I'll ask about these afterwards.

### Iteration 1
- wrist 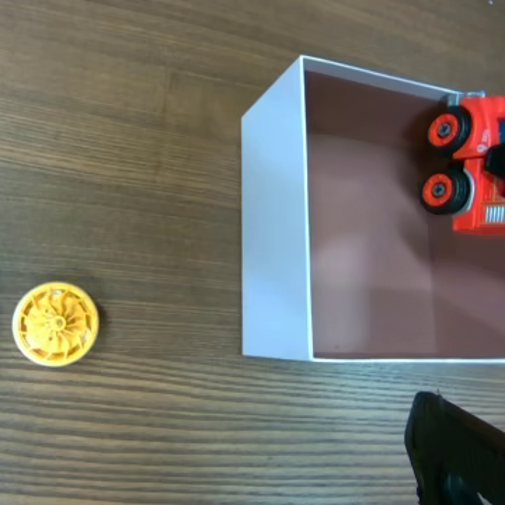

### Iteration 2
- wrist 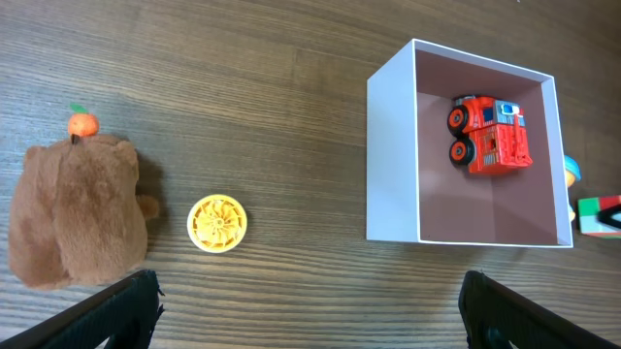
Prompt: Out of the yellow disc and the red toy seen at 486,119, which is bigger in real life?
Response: the red toy

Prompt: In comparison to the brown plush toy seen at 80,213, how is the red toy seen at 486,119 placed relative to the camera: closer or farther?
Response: farther

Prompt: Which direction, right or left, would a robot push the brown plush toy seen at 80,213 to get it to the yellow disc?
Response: right

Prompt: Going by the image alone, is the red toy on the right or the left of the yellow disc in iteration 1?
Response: right

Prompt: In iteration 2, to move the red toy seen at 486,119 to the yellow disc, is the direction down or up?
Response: down

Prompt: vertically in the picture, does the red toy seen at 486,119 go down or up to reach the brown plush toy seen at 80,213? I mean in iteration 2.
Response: down

